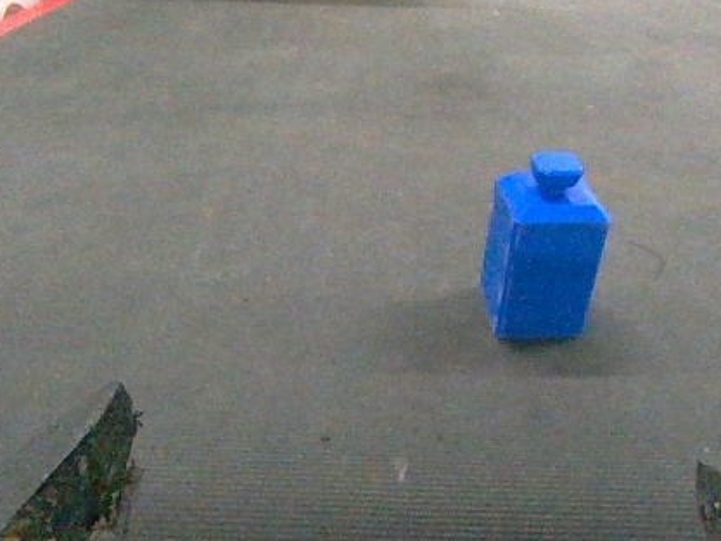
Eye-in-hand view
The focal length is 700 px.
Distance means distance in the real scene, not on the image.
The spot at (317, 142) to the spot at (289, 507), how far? Roughly 35.6 cm.
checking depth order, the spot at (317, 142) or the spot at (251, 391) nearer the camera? The spot at (251, 391).
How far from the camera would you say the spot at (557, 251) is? Roughly 32.5 cm.
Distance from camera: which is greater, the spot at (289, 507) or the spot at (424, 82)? The spot at (424, 82).
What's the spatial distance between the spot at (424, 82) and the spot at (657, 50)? Roughly 34.3 cm.
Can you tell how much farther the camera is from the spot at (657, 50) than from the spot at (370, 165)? Roughly 32.2 cm.
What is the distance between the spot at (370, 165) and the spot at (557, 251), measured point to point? Roughly 23.8 cm.
